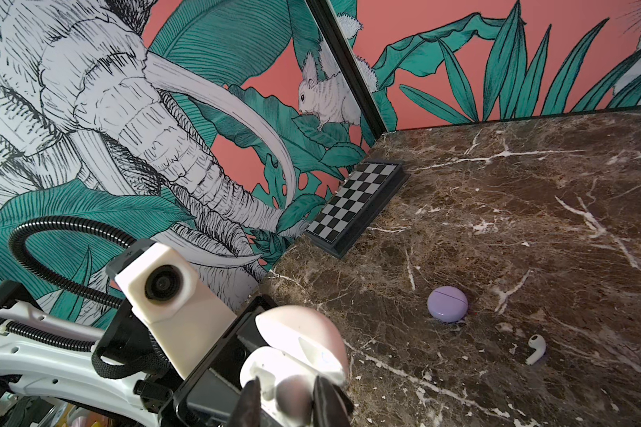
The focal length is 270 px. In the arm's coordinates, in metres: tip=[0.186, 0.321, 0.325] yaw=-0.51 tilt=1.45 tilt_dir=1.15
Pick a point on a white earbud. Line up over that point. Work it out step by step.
White earbud: pixel (537, 343)
Spot straight below the gripper: (293, 401)
Offset right in the image: about 0.138 m
Offset up in the image: about 0.129 m
Image right, in the arm's axes = (cos(yaw), sin(yaw)) = (cos(-0.51), sin(-0.51)) = (0.873, -0.488)
Image up, in the arm's axes = (-sin(yaw), cos(yaw)) = (0.488, 0.873)
Move = offset right * image right + offset up * image up = 0.138 * (0.873, -0.488) + 0.129 * (0.488, 0.873) = (0.183, 0.045) m
Target = tip + move = (0.186, 0.321) + (0.183, 0.045) = (0.369, 0.366) m
Distance to move = sqrt(0.183^2 + 0.045^2) = 0.188 m
Already lined up (within 0.02 m)? 0.188 >= 0.02, so no
